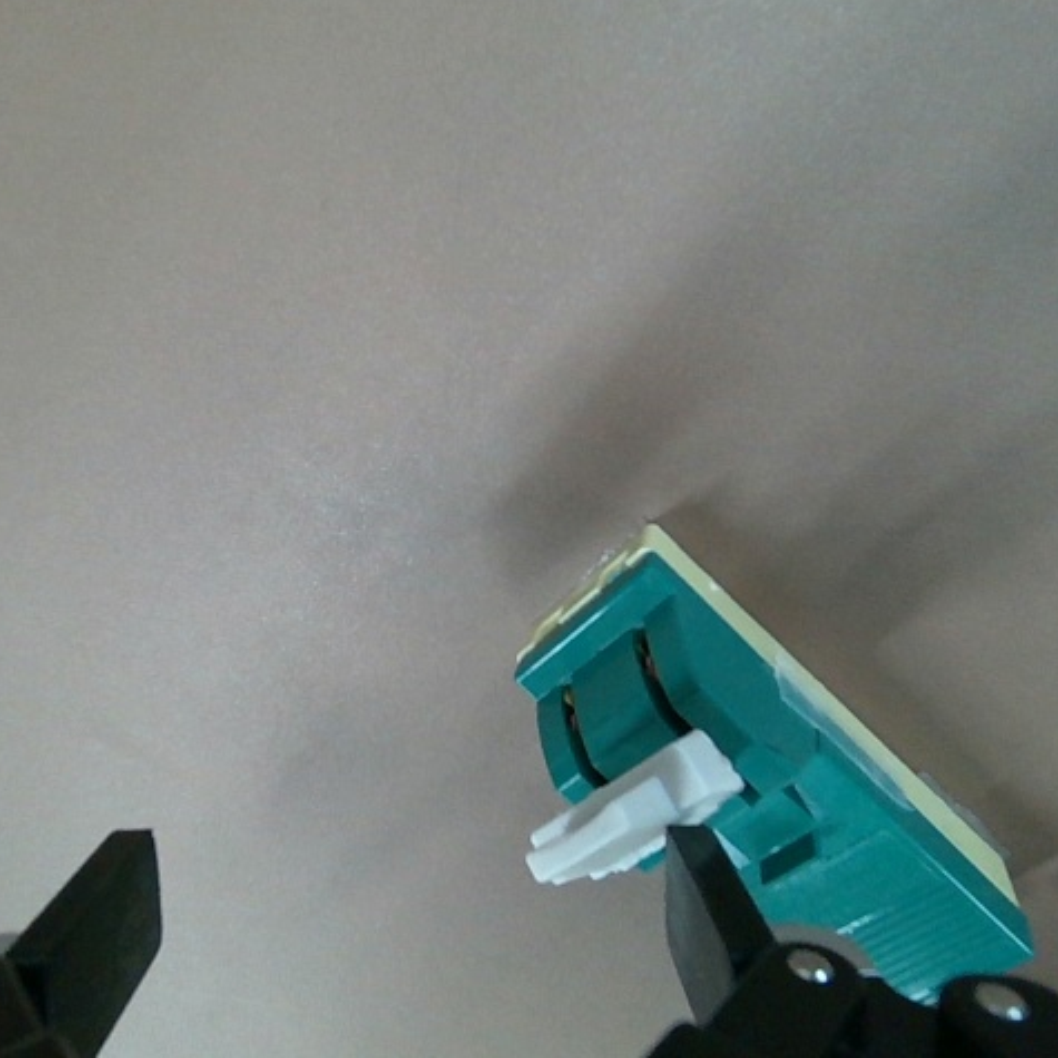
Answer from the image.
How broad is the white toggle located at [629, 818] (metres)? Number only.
0.015
